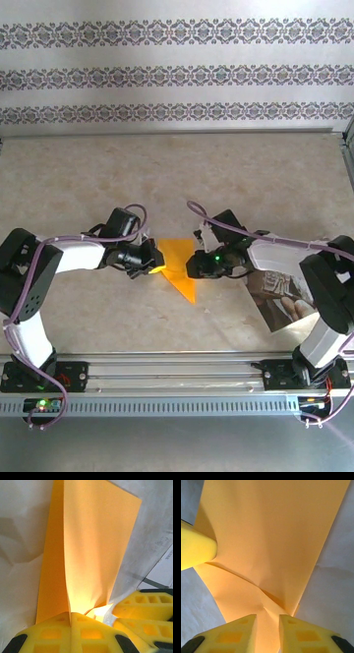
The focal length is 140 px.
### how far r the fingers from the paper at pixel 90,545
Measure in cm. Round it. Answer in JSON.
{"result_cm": 5}

